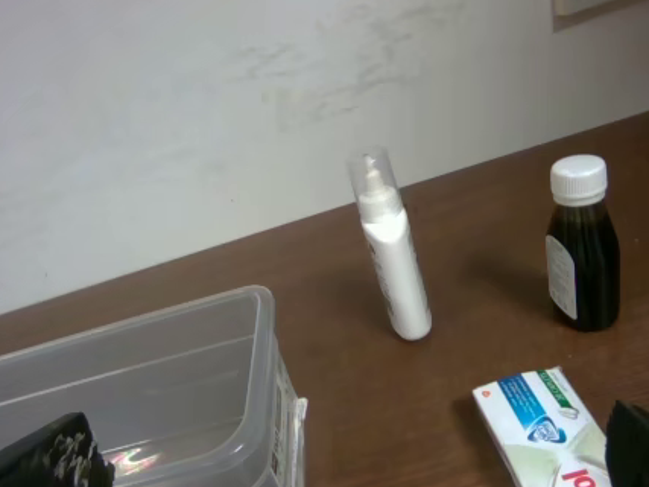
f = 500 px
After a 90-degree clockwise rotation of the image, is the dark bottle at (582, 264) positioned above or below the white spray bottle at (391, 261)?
below

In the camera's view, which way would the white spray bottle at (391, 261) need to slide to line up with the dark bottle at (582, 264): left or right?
right

